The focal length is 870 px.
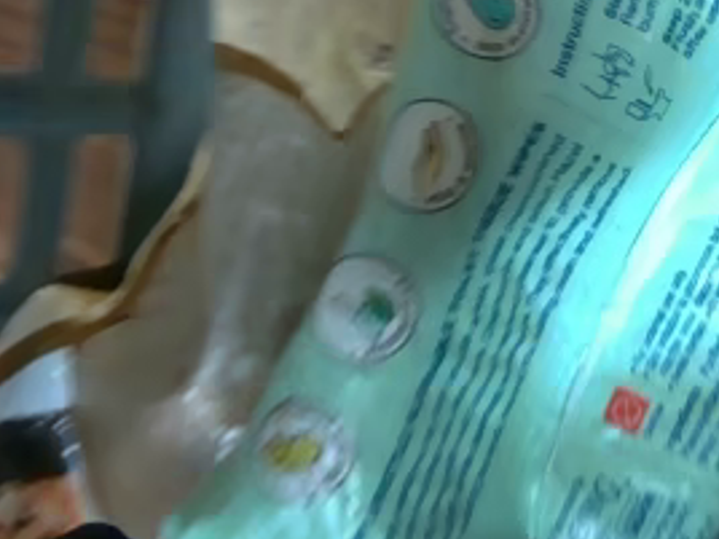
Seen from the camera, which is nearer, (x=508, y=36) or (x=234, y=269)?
(x=508, y=36)

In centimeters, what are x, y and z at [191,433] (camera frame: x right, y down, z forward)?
(-2.3, 2.4, 13.5)

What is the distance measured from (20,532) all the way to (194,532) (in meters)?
0.064

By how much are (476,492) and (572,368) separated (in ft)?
0.069

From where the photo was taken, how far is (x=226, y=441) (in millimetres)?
126

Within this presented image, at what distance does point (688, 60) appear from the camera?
102 millimetres

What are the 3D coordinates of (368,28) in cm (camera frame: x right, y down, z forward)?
(0.2, -3.3, 12.0)

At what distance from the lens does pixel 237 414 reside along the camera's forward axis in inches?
4.93

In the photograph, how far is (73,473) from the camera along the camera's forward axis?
169 millimetres

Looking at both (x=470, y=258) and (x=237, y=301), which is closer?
(x=470, y=258)

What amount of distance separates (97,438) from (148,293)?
0.026 meters

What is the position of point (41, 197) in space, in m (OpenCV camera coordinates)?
(-0.051, -0.012, 0.159)

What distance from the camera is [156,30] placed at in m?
0.161

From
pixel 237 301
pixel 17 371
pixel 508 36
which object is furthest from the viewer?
pixel 17 371

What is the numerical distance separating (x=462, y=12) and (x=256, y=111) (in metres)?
0.042

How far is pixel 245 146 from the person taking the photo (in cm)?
13.4

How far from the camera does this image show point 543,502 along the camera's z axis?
0.390 feet

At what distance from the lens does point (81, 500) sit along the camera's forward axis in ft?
0.553

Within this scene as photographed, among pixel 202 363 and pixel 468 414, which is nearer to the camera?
pixel 468 414

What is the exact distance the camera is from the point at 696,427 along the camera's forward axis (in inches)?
4.39

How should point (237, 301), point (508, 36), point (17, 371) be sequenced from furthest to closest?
1. point (17, 371)
2. point (237, 301)
3. point (508, 36)

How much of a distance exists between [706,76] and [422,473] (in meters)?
0.062
